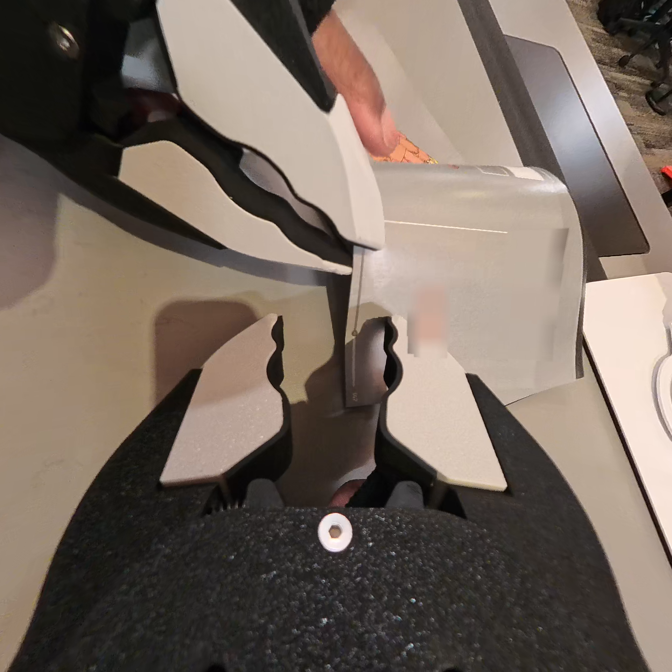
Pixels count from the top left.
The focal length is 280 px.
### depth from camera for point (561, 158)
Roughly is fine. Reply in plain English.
The camera is 11 in from point (561, 158).

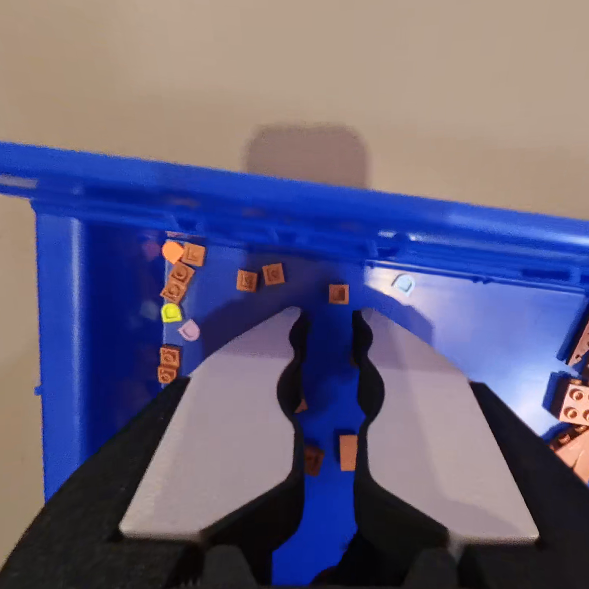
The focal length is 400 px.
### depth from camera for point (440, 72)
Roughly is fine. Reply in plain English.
The camera is 6 in from point (440, 72).

